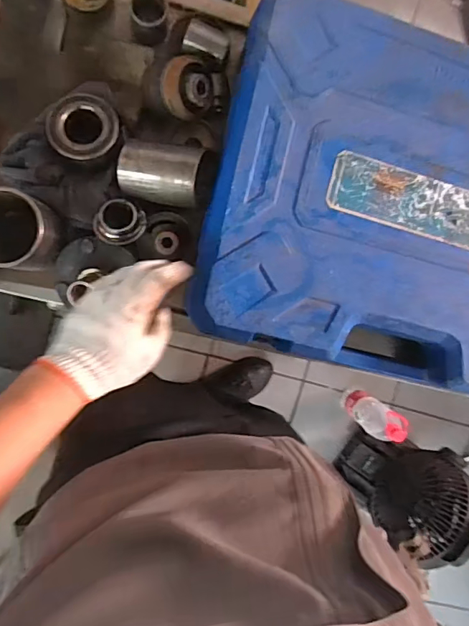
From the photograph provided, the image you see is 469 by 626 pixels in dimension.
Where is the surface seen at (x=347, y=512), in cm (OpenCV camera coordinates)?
(7.9, 13.9, 33.2)

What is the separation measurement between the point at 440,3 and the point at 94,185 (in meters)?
1.542

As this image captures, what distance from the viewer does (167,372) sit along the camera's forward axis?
140.5cm

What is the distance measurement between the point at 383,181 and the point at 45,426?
44.8cm

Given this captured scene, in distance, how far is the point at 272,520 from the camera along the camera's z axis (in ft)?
1.042

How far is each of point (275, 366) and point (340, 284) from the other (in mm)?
929

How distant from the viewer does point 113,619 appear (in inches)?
9.57

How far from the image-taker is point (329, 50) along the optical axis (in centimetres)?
54.8

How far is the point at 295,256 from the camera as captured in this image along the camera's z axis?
0.547m

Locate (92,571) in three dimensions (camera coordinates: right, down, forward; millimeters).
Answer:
(-83, 151, 278)

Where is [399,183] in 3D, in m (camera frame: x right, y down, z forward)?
(0.197, -0.154, 0.567)

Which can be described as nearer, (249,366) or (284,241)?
(284,241)

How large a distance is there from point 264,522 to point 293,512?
0.88 inches

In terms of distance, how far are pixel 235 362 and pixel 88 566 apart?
1120 mm

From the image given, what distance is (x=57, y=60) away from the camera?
623 mm

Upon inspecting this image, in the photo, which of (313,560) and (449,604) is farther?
(449,604)

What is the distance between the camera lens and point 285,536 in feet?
1.006

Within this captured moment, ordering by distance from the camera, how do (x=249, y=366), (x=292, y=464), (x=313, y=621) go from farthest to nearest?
(x=249, y=366)
(x=292, y=464)
(x=313, y=621)

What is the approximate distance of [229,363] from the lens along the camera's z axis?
1415mm

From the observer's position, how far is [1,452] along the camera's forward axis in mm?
356

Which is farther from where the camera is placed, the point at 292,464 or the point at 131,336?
the point at 131,336

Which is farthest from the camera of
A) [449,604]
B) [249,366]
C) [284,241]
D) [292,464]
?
[449,604]

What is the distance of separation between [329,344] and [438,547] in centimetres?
92.2
